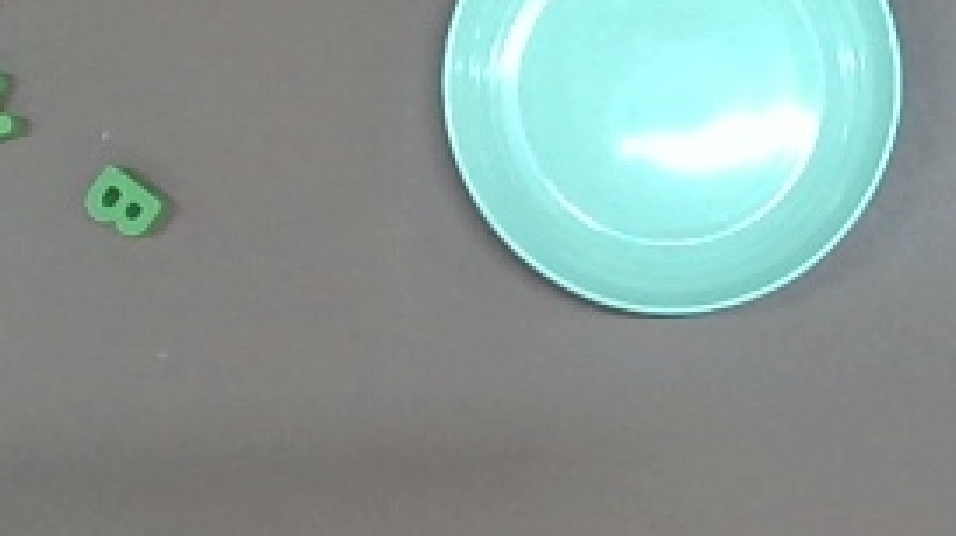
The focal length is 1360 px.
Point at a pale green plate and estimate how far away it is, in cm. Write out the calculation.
Position in the image: (674, 61)
Edges: (446, 84), (898, 84)
Size in pixels = 898 - 446 = 452 px
True size ≈ 19.6 cm
Depth = focal length × true size / size in pixels = 1360 × 19.6 / 452 = 59.0 cm
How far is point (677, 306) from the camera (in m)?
0.594
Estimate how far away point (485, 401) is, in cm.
61.7
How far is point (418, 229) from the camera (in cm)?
61.2
